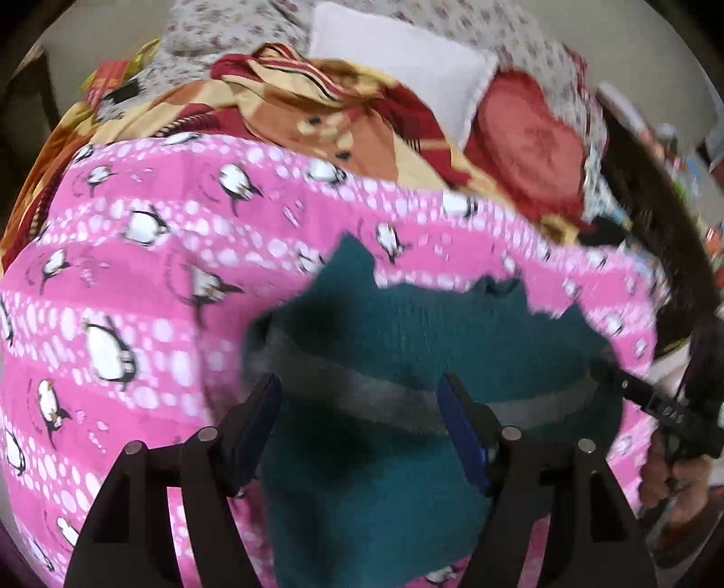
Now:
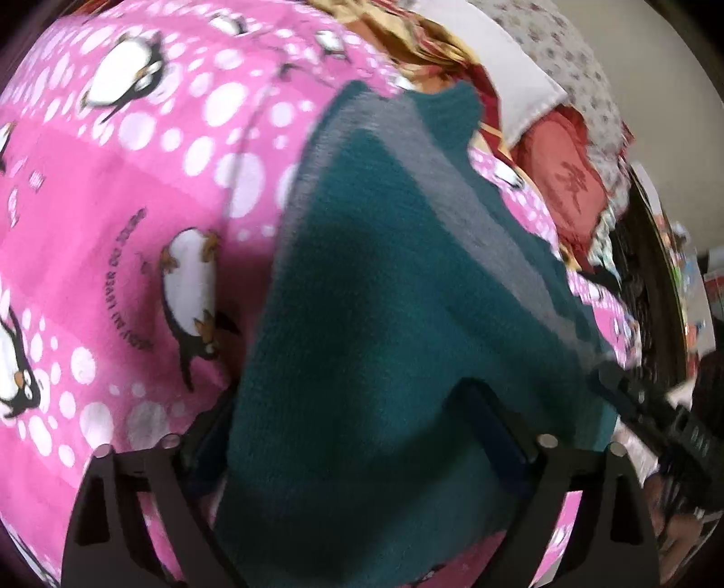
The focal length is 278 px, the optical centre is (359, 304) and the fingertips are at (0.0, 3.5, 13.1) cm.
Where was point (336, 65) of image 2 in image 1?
[248, 208]
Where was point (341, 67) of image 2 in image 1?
[254, 207]
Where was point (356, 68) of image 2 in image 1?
[269, 194]
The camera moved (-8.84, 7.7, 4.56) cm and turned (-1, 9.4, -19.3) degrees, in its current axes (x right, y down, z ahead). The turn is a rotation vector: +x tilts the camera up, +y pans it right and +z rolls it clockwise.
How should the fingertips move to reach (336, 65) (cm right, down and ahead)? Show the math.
Match in image 1: (248, 208)
Lens distortion: large, but it mostly cancels out here
Corrected for the turn = (248, 208) rotated by (1, -9.4, 19.3) degrees = (234, 153)
Parallax in x = 234 - 336 = -102 px
Pixels from centre = 234 - 359 = -125 px
Depth = (focal length · move right - pixels from centre · move ahead) / parallax = (278 · (-8.84) - (-125) · 4.56) / (-102) = (-2457.52 - (-570)) / (-102) = -1887.52 / (-102) = 18.5 cm
Right of the camera ≈ -2.1 cm
Down from the camera ≈ -22.0 cm
From the fingertips = (right, down, depth) - fingertips = (-2.1, -22.0, 18.5) - (0.0, 3.5, 13.1) = (-2.1, -25.5, 5.4) cm
Is that point where the fingertips would close? no
